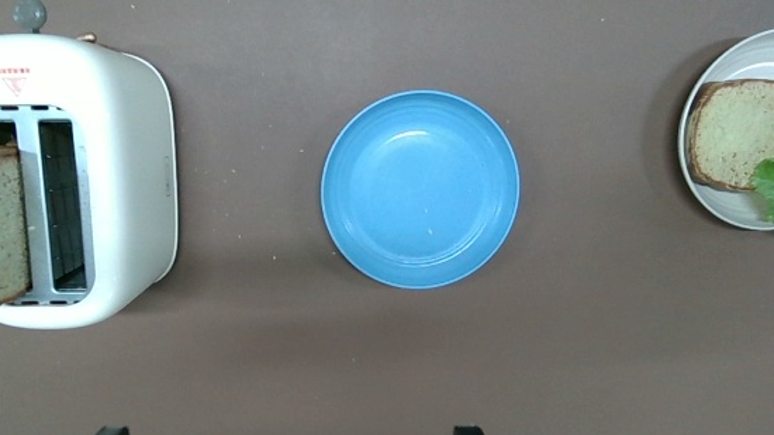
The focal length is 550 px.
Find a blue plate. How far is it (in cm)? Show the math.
Position in the image: (422, 182)
Edges: (321, 189), (518, 189)
Span in pixels = 518 - 321 = 197 px
True span ≈ 19.7 cm
Distance = focal length * true span / span in pixels = 550 * 19.7 / 197 = 55.0 cm
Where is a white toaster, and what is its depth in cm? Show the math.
Position in the image: (85, 109)
Edges: (51, 35), (72, 327)
Span in pixels = sqrt((72 - 51)^2 + (327 - 35)^2) = 293 px
True span ≈ 21.6 cm
Distance = focal length * true span / span in pixels = 550 * 21.6 / 293 = 40.5 cm
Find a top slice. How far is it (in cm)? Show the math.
Position in the image: (732, 120)
Edges: (731, 80), (731, 189)
Span in pixels = 189 - 80 = 109 px
True span ≈ 10.7 cm
Distance = focal length * true span / span in pixels = 550 * 10.7 / 109 = 54.0 cm
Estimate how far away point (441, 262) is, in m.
0.566
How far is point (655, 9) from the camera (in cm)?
53.5
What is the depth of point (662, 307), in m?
0.590
